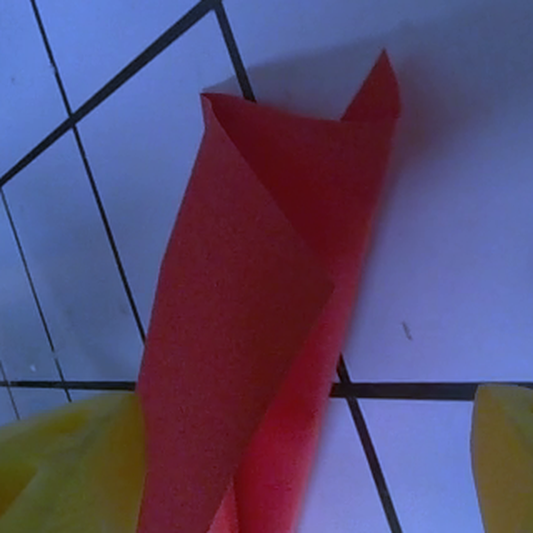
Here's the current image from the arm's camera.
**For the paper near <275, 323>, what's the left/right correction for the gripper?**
0.6 centimetres left

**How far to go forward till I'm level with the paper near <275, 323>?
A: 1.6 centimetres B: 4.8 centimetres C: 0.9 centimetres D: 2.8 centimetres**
B: 4.8 centimetres

